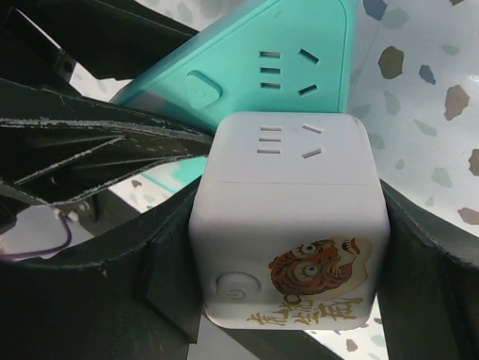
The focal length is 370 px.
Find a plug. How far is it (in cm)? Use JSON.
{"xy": [290, 223], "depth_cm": 9.8}
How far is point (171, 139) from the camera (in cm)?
14.7
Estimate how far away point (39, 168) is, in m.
0.146
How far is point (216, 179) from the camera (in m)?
0.110
